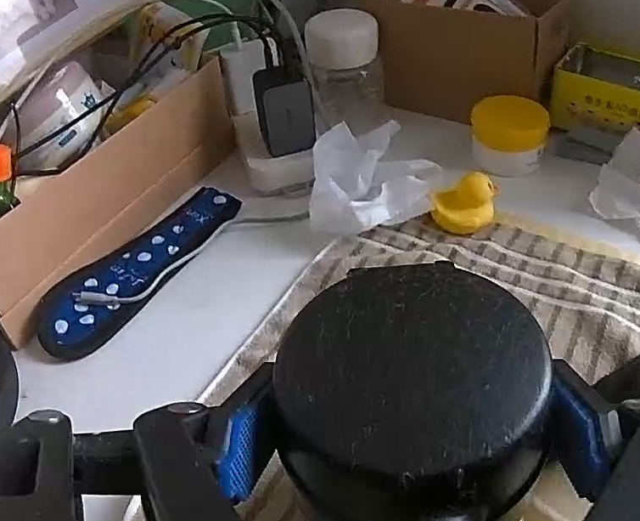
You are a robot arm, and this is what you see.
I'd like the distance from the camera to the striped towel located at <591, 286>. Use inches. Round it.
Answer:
I'd say 16 in.
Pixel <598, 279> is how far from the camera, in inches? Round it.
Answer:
That's 16 in.
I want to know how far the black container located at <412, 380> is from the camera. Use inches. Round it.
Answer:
Estimated at 4 in.
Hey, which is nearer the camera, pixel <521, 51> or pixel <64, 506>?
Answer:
Pixel <64, 506>.
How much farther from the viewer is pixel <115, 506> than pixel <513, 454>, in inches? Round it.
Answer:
Pixel <115, 506> is farther by 9 in.
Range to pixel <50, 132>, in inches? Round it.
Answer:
I'd estimate 18 in.
